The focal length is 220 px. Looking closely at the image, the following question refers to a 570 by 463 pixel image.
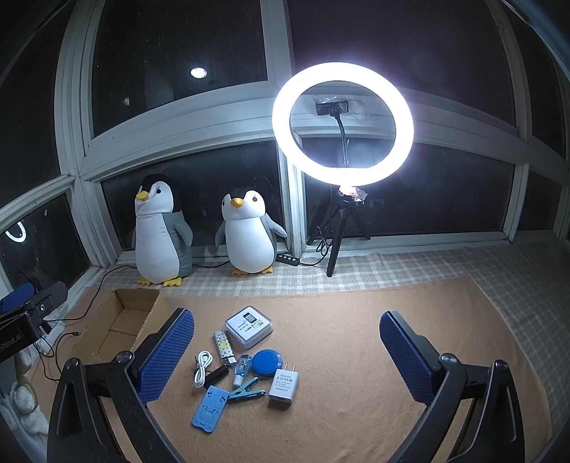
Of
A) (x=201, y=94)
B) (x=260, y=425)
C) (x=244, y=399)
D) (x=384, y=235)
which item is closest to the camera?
(x=260, y=425)

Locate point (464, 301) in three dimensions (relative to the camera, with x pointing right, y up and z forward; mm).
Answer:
(416, -127, 377)

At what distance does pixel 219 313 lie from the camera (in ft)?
1.466

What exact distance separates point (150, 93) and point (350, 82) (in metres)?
0.519

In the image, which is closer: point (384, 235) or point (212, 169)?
point (212, 169)

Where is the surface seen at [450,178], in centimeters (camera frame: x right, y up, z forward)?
(51.1, 21.3, 51.8)

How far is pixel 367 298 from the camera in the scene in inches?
17.53

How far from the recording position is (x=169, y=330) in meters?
0.084

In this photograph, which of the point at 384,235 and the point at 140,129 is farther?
the point at 384,235

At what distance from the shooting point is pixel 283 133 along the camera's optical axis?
14.99 inches

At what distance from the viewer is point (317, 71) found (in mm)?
262

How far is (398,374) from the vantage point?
28.0 cm

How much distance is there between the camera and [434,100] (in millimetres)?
391

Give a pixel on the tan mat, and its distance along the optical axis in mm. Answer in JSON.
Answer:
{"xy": [356, 338], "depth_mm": 362}

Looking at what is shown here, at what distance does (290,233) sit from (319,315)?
0.833 ft

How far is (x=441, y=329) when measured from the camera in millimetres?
334

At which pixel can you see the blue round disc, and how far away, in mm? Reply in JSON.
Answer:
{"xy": [265, 361], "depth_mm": 324}

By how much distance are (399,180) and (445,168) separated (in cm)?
17.4

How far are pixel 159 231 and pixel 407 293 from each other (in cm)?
62.3
